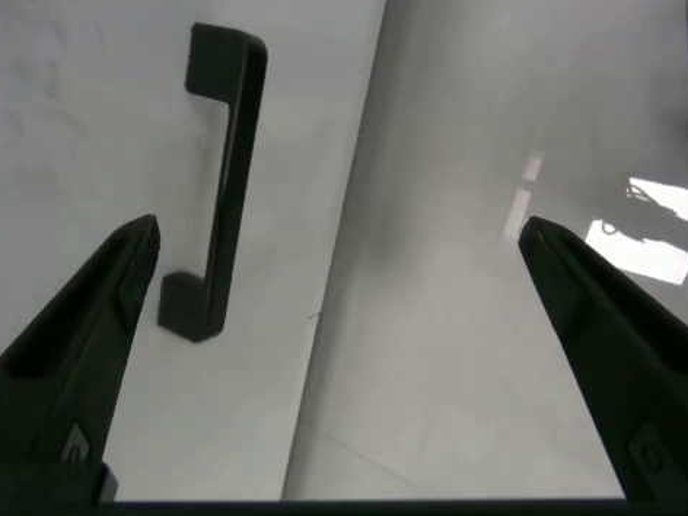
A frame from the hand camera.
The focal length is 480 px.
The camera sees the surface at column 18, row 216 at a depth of 170 mm.
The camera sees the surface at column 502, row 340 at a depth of 486 mm.
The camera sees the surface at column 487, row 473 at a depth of 508 mm.
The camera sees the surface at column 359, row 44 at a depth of 338 mm.
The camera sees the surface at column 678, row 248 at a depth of 410 mm.
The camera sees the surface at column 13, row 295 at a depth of 176 mm.
